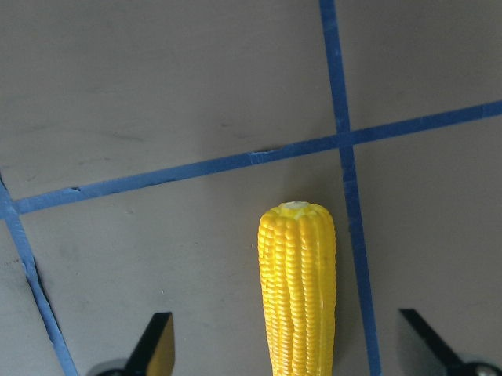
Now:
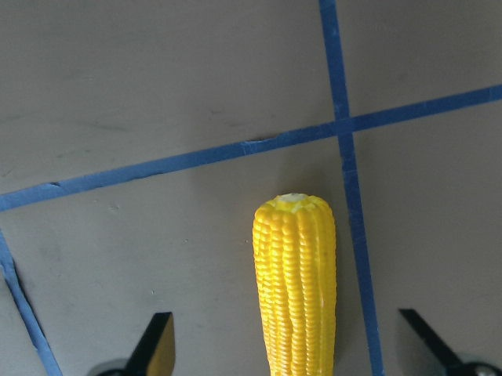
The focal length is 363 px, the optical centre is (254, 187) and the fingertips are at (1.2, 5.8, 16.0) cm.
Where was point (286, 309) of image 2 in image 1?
[288, 309]
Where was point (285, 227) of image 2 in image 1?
[288, 232]
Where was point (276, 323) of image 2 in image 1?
[278, 322]
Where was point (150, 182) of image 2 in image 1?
[164, 189]
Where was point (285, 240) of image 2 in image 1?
[287, 245]
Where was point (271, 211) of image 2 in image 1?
[275, 217]
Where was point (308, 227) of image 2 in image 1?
[309, 233]
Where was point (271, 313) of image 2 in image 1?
[273, 313]
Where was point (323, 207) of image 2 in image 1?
[324, 215]
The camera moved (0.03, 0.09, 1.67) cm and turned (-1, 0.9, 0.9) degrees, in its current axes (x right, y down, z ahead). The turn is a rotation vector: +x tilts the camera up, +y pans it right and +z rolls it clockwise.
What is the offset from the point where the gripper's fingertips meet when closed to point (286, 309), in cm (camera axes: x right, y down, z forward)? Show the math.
Same point in image 1: (288, 309)
Lens distortion: small
Without the rotation = (288, 309) rotated by (1, -0.9, -0.9) degrees = (284, 301)
Disparity in y = 301 − 309 = -8 px, too small to triangulate
Depth ≈ 21.7 cm
Right of the camera = (x − centre x) × depth / focal length = (286 − 254) × 21.7 / 363 = 1.9 cm
Down from the camera = (y − centre y) × depth / focal length = (309 − 187) × 21.7 / 363 = 7.3 cm
Offset = (right, down, depth) − fingertips = (1.9, 7.3, 21.7) − (1.2, 5.8, 16.0) = (0.7, 1.5, 5.7) cm
Between the fingers? no
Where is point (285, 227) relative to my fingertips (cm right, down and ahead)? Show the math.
Same point in image 1: (288, 232)
Lens distortion: small
Without the rotation = (288, 232) rotated by (1, -0.9, -0.9) degrees = (283, 225)
Disparity in x = 283 − 285 = -2 px, too small to triangulate
Depth ≈ 20.5 cm
Right of the camera = (x − centre x) × depth / focal length = (285 − 254) × 20.5 / 363 = 1.8 cm
Down from the camera = (y − centre y) × depth / focal length = (227 − 187) × 20.5 / 363 = 2.3 cm
Offset = (right, down, depth) − fingertips = (1.8, 2.3, 20.5) − (1.2, 5.8, 16.0) = (0.6, -3.5, 4.5) cm
Between the fingers? no
